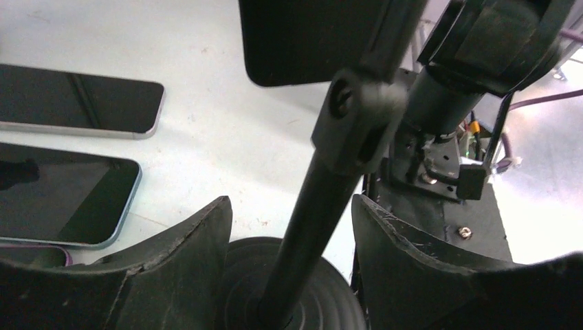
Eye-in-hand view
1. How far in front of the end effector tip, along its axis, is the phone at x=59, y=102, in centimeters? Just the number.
11.8
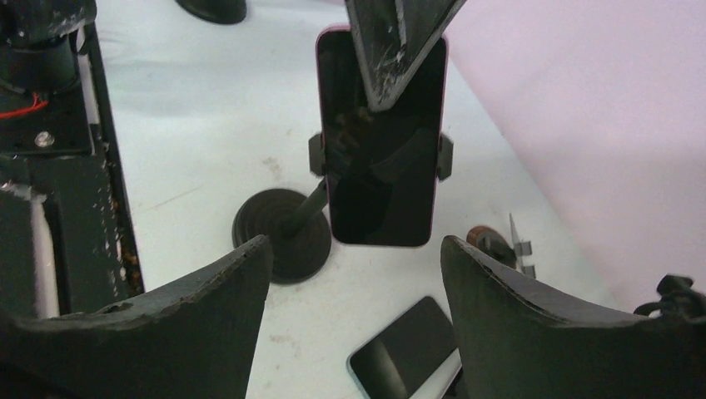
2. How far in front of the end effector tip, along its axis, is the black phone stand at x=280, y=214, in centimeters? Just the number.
17.0
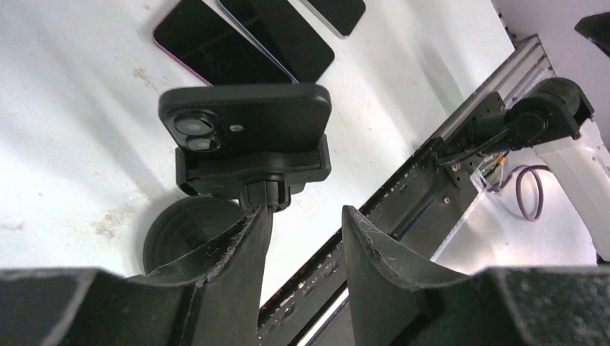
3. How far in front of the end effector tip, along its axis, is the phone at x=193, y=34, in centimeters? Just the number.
23.7
